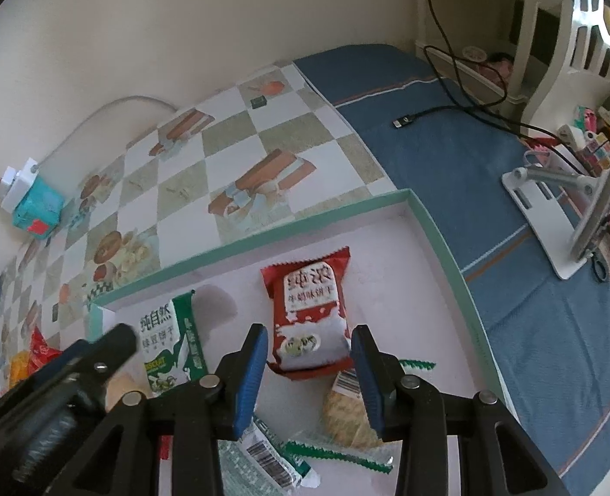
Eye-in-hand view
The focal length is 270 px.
Which of the spot at pixel x=162, y=283 and the spot at pixel x=228, y=469 is the camera farther from?
The spot at pixel x=162, y=283, I'd say.
The spot at pixel x=232, y=212 is how far from the camera, in metres?
It's about 0.23 m away.
What distance separates the spot at pixel x=394, y=107 from the camera, in metres?
The depth is 0.26 m.
Which has the larger depth value, the spot at pixel x=509, y=158 or the spot at pixel x=436, y=360?
The more distant is the spot at pixel x=509, y=158.
How far does the camera sit from the spot at pixel x=506, y=153, in metres?
0.21 m from the camera.
